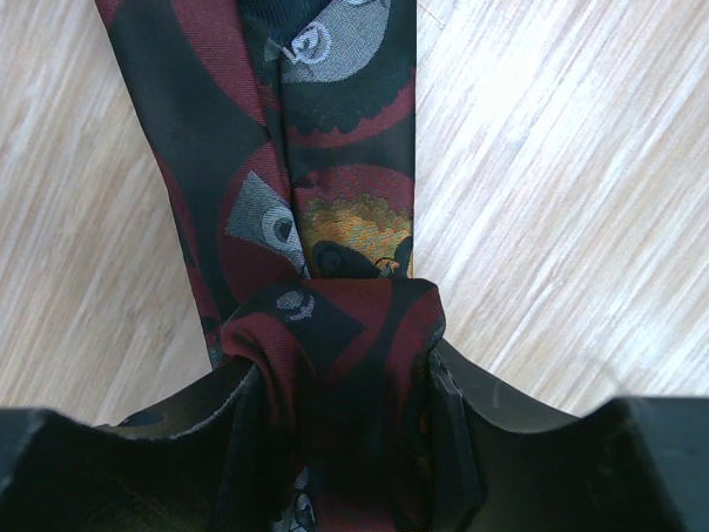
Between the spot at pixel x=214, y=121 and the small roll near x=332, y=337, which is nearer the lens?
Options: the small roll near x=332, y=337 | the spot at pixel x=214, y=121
the small roll near x=332, y=337

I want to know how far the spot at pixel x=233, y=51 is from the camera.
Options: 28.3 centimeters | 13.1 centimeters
13.1 centimeters

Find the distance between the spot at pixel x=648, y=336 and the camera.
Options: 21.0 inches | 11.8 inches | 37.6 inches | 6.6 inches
6.6 inches

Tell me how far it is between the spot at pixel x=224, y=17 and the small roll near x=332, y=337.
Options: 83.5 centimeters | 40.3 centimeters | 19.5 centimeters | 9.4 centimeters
9.4 centimeters

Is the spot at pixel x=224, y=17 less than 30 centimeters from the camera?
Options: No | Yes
Yes

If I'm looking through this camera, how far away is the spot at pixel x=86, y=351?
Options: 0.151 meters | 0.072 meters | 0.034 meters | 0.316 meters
0.151 meters

